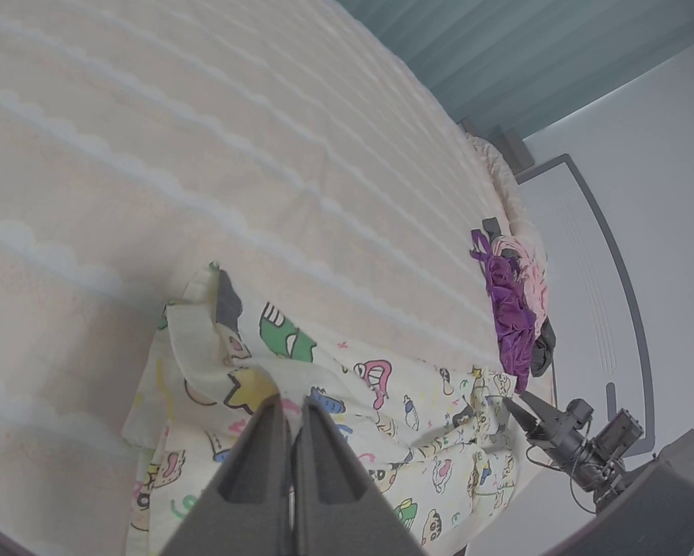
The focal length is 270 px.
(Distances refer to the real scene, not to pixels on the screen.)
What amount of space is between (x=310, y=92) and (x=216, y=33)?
0.479 ft

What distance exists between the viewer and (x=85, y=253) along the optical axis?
99mm

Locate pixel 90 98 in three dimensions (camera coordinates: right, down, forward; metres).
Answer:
(-0.179, -0.133, 0.109)

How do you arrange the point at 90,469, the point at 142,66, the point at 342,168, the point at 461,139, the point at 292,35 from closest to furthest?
the point at 90,469, the point at 142,66, the point at 342,168, the point at 292,35, the point at 461,139

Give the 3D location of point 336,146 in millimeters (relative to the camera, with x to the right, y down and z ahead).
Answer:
(-8, -161, 307)

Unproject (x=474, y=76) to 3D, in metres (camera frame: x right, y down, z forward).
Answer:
(0.737, -1.047, 1.166)

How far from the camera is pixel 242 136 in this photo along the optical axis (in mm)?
204

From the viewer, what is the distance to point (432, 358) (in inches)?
12.66

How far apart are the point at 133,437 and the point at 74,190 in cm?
14.6

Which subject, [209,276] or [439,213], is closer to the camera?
[209,276]

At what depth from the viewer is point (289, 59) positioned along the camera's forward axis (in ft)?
1.005

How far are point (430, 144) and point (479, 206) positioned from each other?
278 mm

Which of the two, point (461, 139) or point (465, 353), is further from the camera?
point (461, 139)

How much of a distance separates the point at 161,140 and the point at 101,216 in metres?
0.077

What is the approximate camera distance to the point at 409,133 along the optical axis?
1.769ft

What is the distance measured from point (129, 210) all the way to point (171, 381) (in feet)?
0.344

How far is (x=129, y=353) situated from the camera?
10.6 cm

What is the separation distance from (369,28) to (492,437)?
1.546 metres

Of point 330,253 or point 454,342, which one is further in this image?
point 454,342

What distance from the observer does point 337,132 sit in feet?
1.052

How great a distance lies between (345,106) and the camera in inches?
14.43

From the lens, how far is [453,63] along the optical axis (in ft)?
3.651

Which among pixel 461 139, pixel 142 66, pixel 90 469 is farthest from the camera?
pixel 461 139
